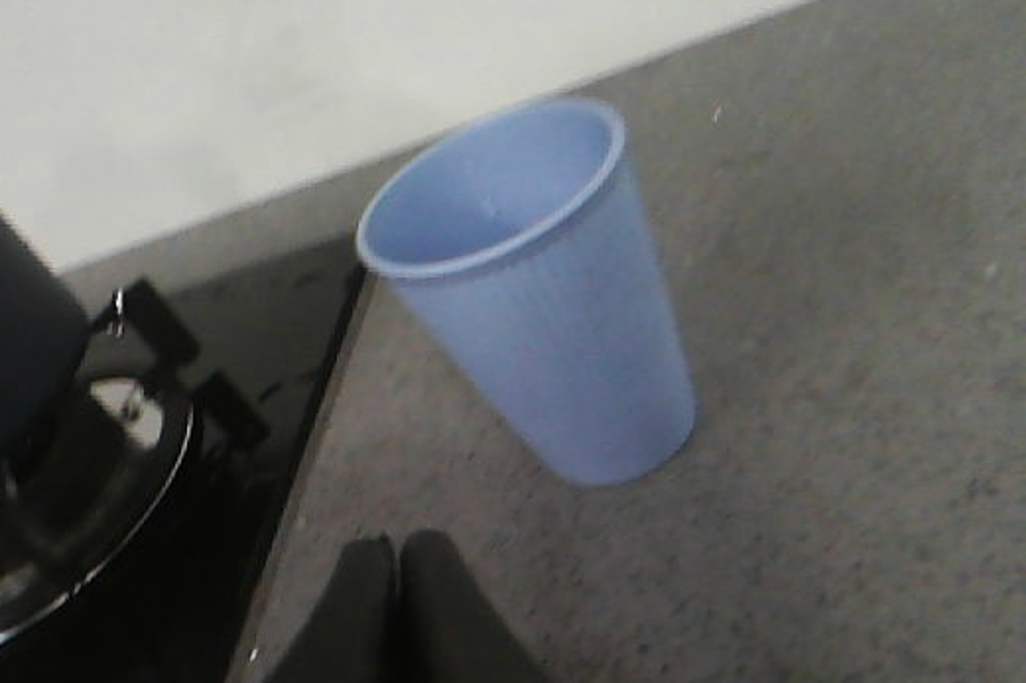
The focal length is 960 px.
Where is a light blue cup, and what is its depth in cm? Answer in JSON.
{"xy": [564, 298], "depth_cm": 25.3}
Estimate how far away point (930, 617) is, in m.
0.233
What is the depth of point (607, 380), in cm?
27.6
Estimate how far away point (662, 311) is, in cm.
28.2
